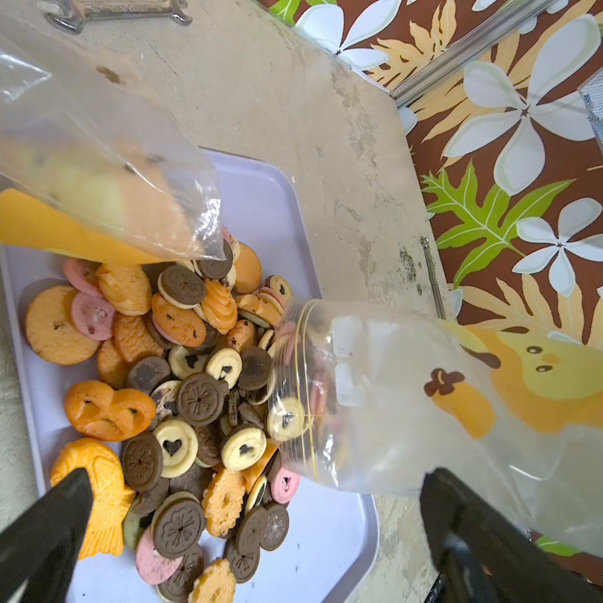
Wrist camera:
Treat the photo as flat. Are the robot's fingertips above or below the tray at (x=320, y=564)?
above
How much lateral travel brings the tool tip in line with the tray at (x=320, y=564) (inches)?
2 in right
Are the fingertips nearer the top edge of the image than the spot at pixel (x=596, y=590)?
yes
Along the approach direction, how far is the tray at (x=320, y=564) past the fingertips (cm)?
10 cm
